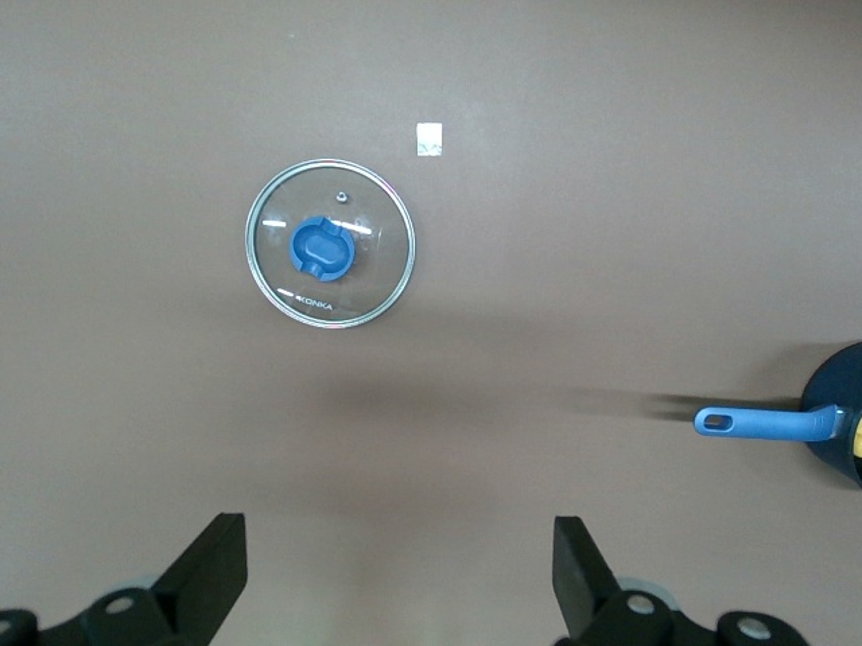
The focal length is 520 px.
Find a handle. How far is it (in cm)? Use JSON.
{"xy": [818, 424], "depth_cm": 51.5}
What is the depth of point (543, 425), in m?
0.593
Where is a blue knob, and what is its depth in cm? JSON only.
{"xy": [321, 245], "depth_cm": 50.8}
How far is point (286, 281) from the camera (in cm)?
54.4
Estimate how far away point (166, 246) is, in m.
0.531
